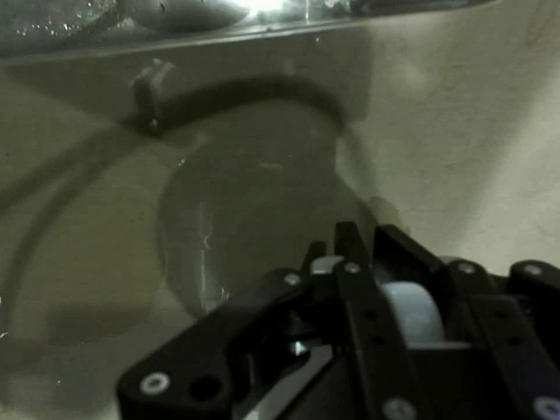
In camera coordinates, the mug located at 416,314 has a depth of 11.5 cm.
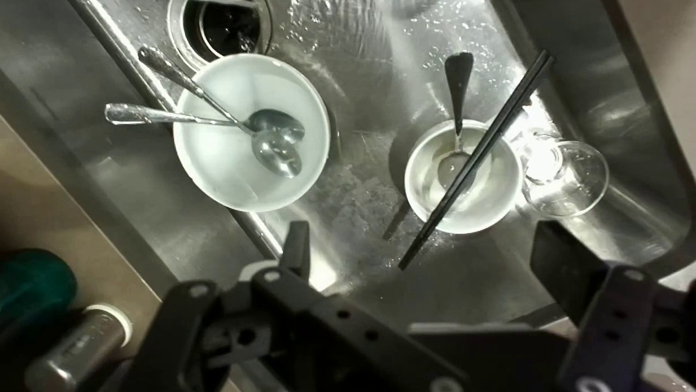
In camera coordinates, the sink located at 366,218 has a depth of 51.2 cm.
